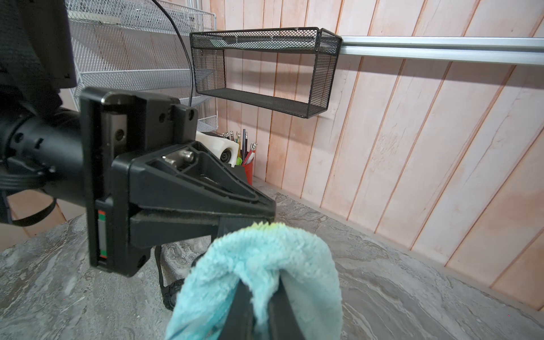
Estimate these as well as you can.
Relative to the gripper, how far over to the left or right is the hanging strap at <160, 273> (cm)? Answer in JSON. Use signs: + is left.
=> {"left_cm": 19.7}
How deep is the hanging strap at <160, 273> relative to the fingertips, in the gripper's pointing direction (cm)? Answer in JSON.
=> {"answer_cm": 17.6}
